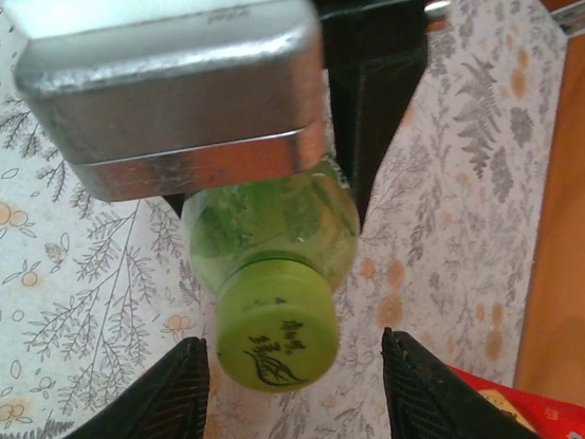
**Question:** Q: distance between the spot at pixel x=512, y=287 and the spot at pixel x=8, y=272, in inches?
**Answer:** Around 22.2 inches, point to point.

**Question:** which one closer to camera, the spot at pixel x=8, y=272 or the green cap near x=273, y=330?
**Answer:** Closer: the green cap near x=273, y=330

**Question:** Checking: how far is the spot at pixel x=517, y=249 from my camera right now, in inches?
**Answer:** Estimated at 22.3 inches.

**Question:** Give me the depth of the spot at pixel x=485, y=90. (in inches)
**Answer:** 20.7 inches from the camera.

